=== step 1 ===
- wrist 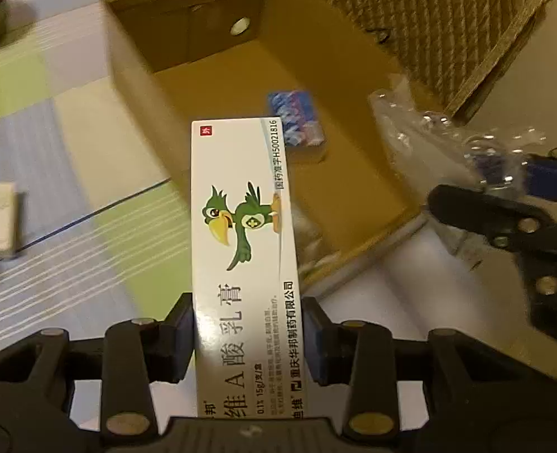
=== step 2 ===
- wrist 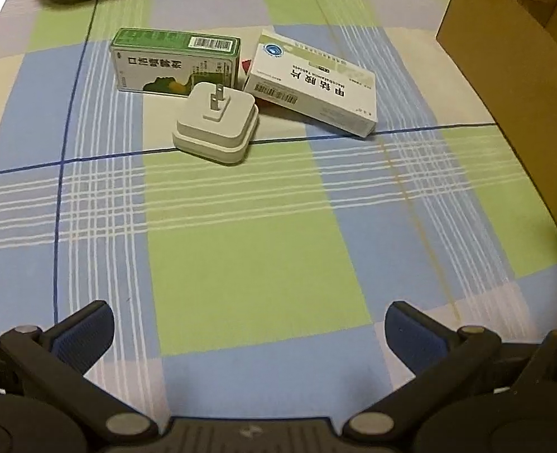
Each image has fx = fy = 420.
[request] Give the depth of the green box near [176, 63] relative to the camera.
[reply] I'd say 0.332 m.
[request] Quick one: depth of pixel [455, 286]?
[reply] I'd estimate 0.304 m.
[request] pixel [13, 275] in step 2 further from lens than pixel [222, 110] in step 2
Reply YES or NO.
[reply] NO
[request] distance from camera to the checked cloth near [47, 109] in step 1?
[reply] Looks like 0.429 m.
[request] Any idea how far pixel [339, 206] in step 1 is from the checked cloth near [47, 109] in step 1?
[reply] I get 0.357 m.
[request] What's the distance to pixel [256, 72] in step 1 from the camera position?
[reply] 0.508 m from the camera.
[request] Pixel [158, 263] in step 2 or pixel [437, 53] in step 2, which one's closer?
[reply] Going with pixel [158, 263] in step 2.
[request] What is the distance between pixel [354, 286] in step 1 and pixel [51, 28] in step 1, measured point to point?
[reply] About 0.537 m apart.
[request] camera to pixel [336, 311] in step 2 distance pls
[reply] Somewhere near 0.285 m.
